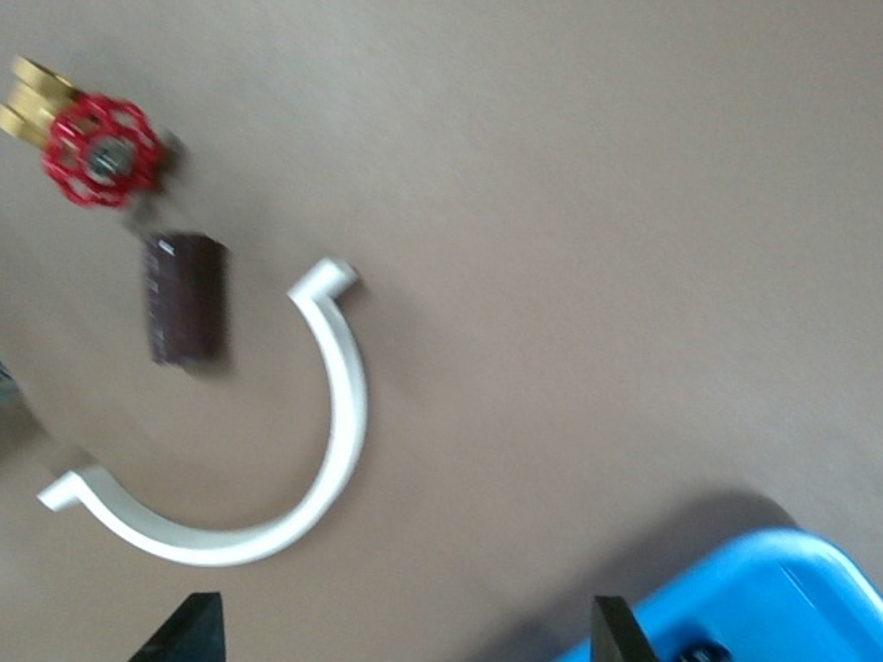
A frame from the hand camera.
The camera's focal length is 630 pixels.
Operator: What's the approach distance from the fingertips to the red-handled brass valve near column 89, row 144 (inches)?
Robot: About 4.5 in, forward only.
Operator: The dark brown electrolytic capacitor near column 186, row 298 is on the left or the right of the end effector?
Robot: Left!
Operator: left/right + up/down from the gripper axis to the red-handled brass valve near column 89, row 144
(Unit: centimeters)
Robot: The alignment correction needed for the red-handled brass valve near column 89, row 144 in the gripper frame is 14.3 cm to the left and 15.9 cm up.
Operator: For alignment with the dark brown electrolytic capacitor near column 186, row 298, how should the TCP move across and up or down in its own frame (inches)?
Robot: Move 4.4 in to the left and 3.7 in up.
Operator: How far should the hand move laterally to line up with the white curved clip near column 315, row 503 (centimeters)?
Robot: Best guess: 5.3 cm to the left.
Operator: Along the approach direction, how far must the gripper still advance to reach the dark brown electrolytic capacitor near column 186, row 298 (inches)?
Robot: 5.4 in from the fingertips.
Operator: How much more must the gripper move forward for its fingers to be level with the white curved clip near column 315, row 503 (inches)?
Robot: Roughly 5.3 in.
